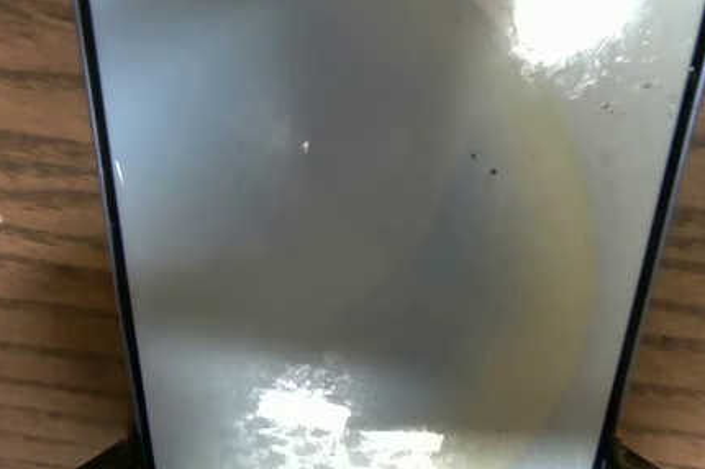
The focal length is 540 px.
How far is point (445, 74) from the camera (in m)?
0.072
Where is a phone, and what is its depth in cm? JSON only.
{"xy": [394, 148], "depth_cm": 7.6}
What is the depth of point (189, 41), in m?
0.071
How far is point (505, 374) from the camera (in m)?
0.089
